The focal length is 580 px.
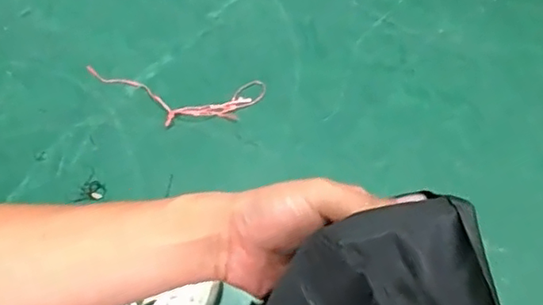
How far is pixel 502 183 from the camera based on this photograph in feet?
3.58

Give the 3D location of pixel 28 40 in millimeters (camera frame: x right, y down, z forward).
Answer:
(-525, -243, 1249)

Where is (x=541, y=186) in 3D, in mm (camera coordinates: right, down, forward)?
(498, 63, 1083)

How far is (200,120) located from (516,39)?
722 millimetres

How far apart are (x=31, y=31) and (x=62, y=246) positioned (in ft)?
3.41

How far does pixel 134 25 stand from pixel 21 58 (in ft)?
0.82

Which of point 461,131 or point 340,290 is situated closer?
point 340,290

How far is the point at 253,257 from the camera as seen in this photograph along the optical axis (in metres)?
0.37

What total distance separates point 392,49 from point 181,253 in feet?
3.27

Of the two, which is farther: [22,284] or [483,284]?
[22,284]

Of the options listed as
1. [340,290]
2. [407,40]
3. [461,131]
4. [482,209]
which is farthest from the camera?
[407,40]

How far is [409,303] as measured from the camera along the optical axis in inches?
12.48

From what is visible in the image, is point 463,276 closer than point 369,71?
Yes

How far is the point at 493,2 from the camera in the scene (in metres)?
1.35

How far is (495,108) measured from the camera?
47.14 inches

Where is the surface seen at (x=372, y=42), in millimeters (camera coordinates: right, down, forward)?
(220, -241, 1280)

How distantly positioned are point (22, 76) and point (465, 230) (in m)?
1.10

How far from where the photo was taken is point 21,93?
3.869 ft

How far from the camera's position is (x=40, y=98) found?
117.6 centimetres

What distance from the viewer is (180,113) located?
1.14 meters

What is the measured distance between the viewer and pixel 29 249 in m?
0.35

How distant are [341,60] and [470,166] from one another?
0.35m

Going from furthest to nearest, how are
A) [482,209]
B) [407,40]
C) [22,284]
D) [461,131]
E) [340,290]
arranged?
1. [407,40]
2. [461,131]
3. [482,209]
4. [22,284]
5. [340,290]
